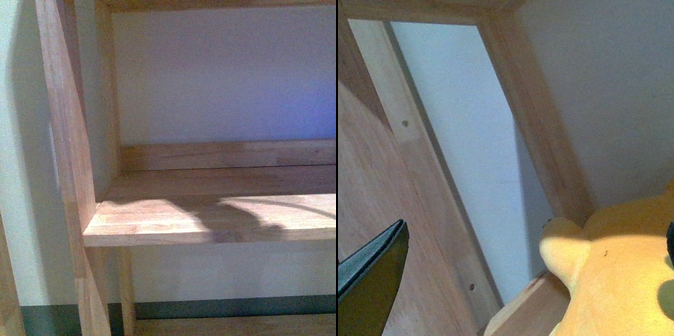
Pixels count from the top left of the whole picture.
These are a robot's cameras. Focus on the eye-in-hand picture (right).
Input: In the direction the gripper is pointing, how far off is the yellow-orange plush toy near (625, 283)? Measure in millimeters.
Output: I'd say 40 millimeters.
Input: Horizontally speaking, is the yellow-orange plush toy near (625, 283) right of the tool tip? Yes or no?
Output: yes
